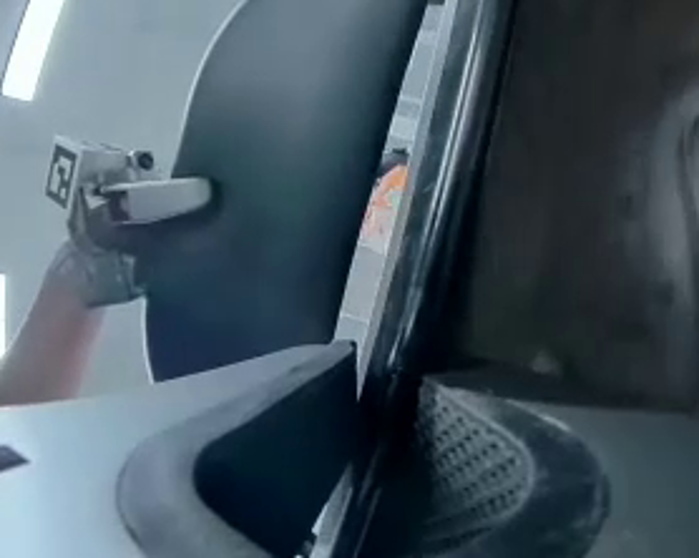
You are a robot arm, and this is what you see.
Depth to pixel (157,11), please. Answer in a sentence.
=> I'd estimate 243 cm.
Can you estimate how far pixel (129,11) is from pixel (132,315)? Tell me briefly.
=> Approximately 289 cm.
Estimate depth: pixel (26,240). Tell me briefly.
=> Roughly 240 cm.
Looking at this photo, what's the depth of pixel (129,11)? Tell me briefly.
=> Roughly 222 cm from the viewpoint.
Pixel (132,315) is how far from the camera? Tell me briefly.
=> Estimated at 374 cm.
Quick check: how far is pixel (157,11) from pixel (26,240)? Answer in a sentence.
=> I'd say 212 cm.
